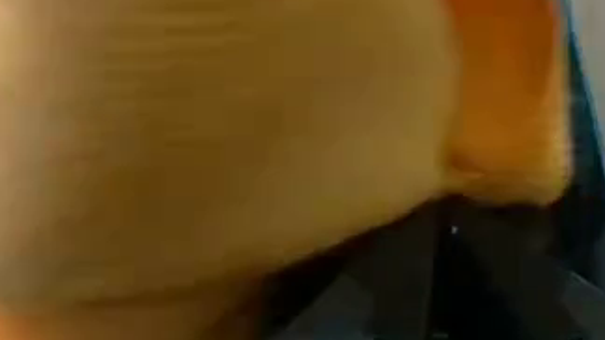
farther target (the spot at pixel [51, 305], the spot at pixel [598, 256]): The spot at pixel [598, 256].
camera depth of the spot at pixel [284, 226]: 0.080 meters.
the spot at pixel [337, 238] ↔ the spot at pixel [307, 53] distance: 0.025 meters.
